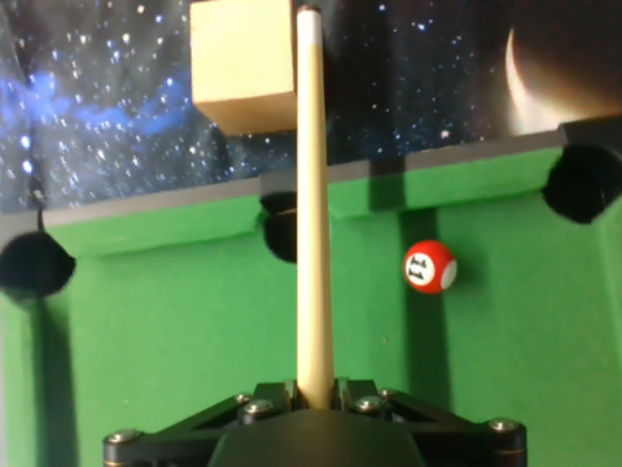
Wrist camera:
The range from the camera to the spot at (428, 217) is 12 in.
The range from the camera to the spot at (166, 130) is 15 in.
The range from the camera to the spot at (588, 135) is 11 in.
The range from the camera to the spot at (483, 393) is 11 in.
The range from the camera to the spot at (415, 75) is 14 in.
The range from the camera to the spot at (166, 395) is 12 in.
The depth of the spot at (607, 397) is 10 in.
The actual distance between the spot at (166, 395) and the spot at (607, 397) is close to 8 in.
